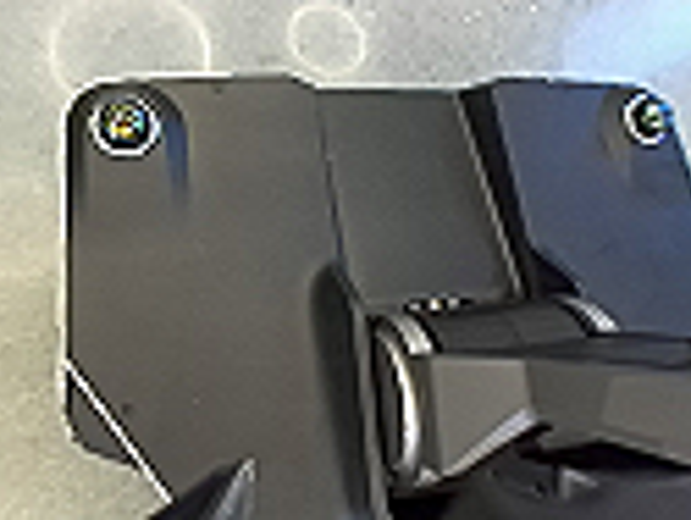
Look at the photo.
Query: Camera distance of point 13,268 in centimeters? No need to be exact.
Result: 66
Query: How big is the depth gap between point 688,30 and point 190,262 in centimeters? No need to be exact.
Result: 63
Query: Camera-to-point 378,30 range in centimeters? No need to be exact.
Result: 85
